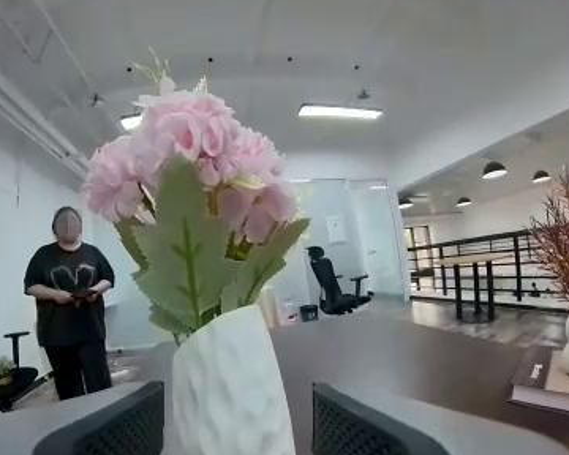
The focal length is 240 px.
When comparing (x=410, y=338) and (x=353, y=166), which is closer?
(x=410, y=338)

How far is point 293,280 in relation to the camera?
12.165 ft

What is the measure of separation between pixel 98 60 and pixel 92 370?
3.29m

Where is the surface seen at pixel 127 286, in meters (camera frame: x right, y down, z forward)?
(-2.318, 0.838, 2.963)

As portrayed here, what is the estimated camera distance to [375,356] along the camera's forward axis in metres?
0.49

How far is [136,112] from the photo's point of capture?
298.5 cm

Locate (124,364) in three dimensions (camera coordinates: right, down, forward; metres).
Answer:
(-1.937, 1.658, 2.192)

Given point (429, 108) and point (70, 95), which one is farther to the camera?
point (429, 108)

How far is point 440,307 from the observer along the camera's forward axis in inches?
131.50

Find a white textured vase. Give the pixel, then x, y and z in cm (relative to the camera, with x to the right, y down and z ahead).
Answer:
[234,449], at (-2.0, 10.6, 8.4)

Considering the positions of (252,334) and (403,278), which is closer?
(252,334)

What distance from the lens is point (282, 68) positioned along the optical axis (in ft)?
10.30

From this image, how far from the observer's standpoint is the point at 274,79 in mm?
3095

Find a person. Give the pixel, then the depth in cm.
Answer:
[67, 304], 98.8 cm

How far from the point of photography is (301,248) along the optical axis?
12.622 ft

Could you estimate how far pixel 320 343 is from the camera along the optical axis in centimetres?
62.4

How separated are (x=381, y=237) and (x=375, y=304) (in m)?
1.22

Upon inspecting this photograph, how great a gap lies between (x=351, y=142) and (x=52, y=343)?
16.623 ft

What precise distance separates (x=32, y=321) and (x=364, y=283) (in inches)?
197.65
